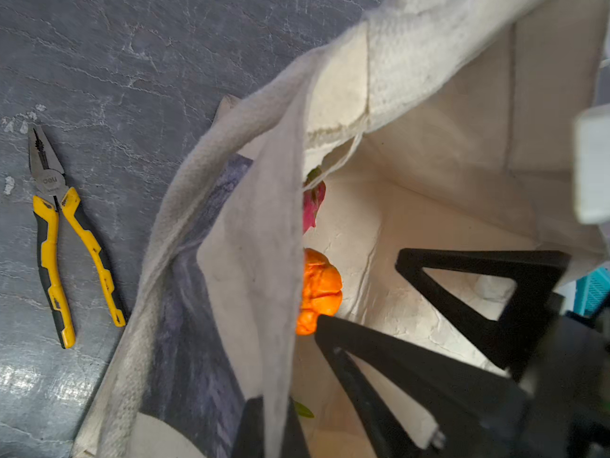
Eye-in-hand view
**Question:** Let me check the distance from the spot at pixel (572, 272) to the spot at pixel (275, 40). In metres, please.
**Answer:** roughly 0.349 m

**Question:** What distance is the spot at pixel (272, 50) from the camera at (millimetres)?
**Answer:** Depth: 378 mm.

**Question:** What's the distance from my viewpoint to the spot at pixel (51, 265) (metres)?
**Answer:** Maybe 0.242 m.

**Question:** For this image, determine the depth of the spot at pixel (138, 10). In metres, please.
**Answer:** Roughly 0.297 m.

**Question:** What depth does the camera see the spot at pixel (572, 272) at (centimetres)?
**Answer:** 18.2 cm from the camera.

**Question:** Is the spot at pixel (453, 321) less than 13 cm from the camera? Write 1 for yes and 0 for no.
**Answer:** 0

